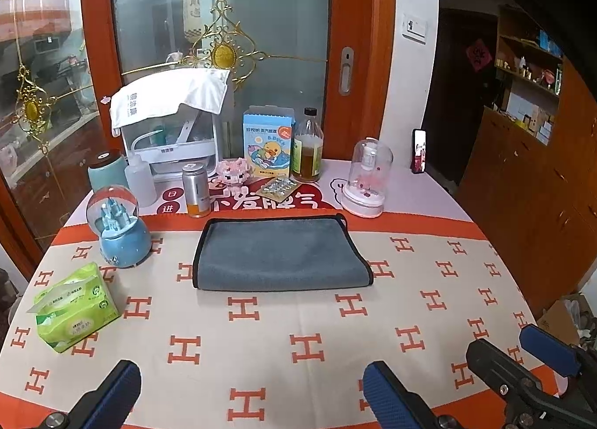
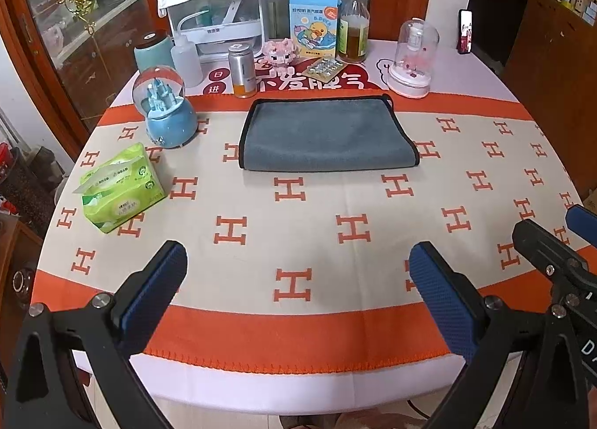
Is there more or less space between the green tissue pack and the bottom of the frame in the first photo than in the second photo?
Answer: Less
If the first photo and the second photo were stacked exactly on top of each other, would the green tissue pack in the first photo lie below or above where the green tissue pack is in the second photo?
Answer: Below
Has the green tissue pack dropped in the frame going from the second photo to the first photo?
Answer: Yes
